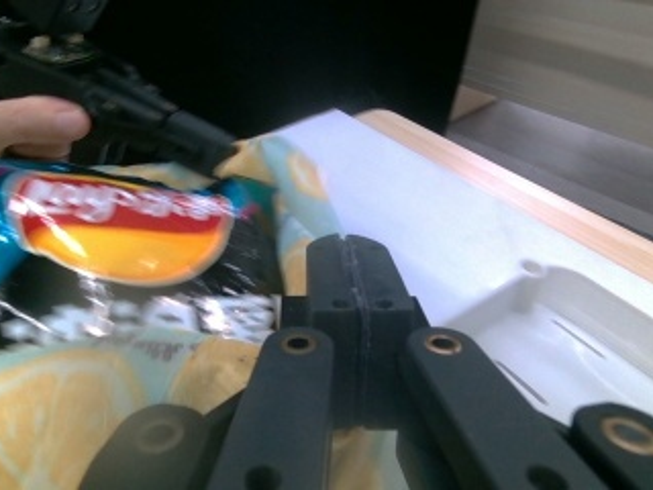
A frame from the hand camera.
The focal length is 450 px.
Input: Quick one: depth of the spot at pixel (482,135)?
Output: 184.8 centimetres, roughly.
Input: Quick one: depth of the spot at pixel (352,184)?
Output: 43.5 centimetres, roughly.
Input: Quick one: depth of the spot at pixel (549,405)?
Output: 25.6 centimetres, roughly.
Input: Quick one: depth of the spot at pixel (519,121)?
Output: 192.2 centimetres, roughly.
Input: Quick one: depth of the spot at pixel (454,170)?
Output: 47.2 centimetres, roughly.
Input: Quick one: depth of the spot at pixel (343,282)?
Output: 9.2 centimetres, roughly.
